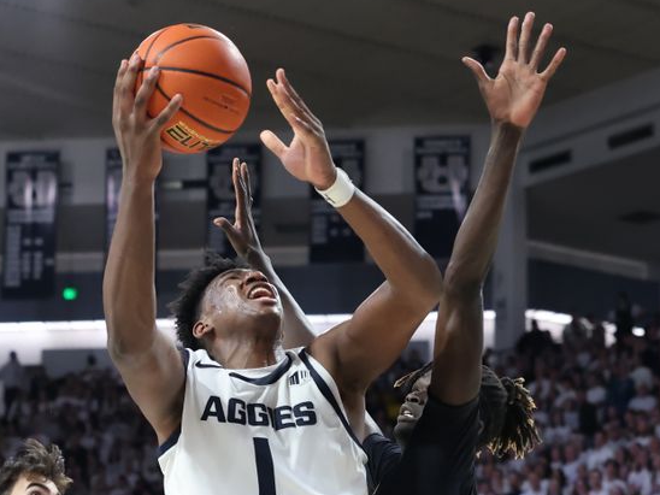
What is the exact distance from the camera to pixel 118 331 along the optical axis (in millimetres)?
3515

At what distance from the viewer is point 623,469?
551 inches

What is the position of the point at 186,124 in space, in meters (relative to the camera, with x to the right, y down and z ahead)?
(-0.37, -0.32, 3.80)

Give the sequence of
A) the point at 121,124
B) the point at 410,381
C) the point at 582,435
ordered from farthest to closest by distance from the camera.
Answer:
the point at 582,435 → the point at 410,381 → the point at 121,124

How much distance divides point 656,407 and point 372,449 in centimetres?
1170

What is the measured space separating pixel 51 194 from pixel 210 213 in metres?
2.36

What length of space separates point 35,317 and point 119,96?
2253 cm

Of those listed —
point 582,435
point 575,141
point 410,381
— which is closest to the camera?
point 410,381

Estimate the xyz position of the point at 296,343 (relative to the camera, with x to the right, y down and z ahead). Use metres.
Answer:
(-0.10, 0.30, 4.53)

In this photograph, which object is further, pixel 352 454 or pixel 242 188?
pixel 242 188

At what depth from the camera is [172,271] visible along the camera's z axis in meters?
23.9

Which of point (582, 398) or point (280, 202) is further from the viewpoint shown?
point (280, 202)

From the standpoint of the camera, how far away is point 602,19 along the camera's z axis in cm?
1686

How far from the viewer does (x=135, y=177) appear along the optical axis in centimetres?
349

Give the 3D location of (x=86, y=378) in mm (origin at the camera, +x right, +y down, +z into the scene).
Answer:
(-3636, 1957, 21839)

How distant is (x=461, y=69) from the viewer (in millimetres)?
18263

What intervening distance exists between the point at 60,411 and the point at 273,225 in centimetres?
423

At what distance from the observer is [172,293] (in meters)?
23.8

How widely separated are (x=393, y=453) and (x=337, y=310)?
20.0m

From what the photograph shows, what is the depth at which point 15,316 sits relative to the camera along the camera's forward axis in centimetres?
2554

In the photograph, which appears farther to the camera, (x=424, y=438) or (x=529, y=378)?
(x=529, y=378)

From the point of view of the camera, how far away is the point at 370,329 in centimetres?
386

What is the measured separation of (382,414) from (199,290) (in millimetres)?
14568
